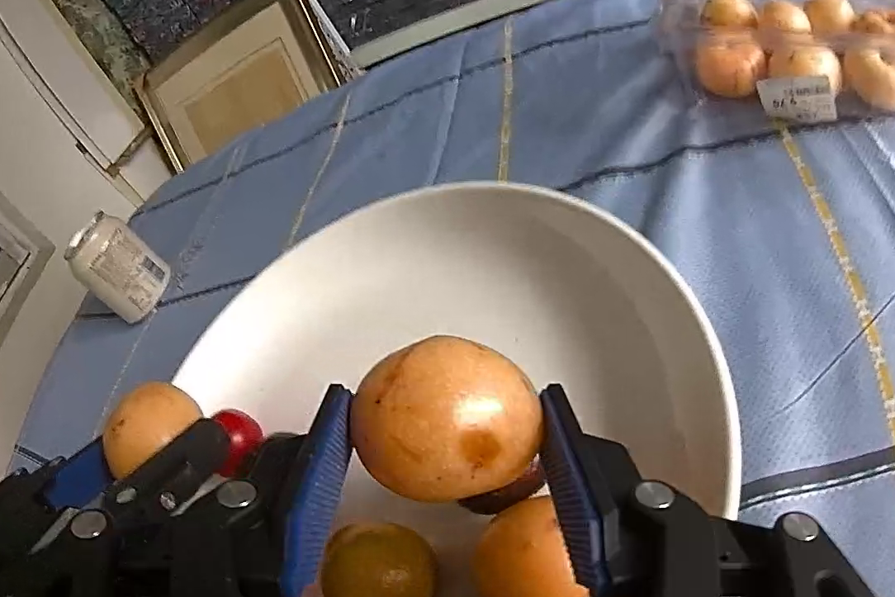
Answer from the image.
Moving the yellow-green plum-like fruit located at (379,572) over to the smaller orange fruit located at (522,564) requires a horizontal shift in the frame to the right.
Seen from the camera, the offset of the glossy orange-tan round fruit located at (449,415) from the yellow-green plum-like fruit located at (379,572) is 1.9cm right, 5.4cm up and 2.0cm back.
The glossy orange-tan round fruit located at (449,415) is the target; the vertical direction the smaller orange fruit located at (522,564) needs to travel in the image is up.
